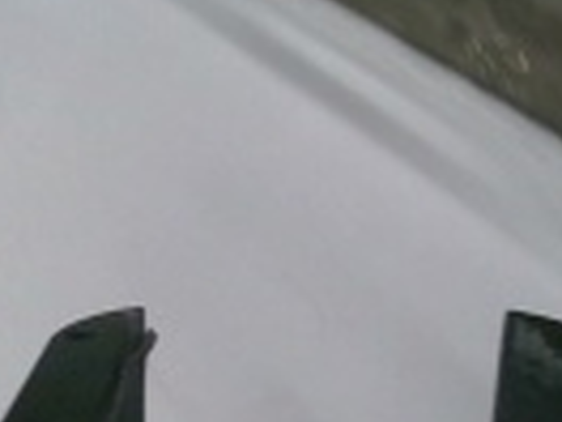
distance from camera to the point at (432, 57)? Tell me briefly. The point at (432, 57) has a depth from the camera of 25.2 centimetres.
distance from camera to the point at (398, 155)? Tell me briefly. The point at (398, 155) has a depth from the camera of 23.2 centimetres.
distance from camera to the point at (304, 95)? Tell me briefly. The point at (304, 95) has a depth from the camera of 25.0 centimetres.
